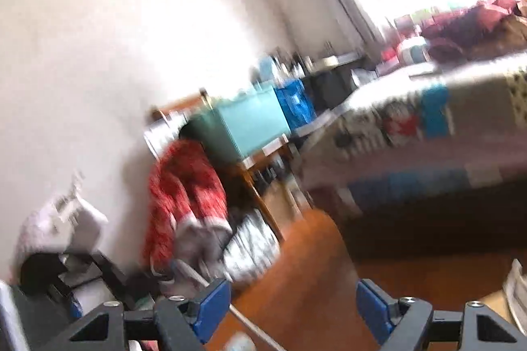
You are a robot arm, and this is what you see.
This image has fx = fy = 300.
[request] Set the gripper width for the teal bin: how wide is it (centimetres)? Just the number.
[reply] 29
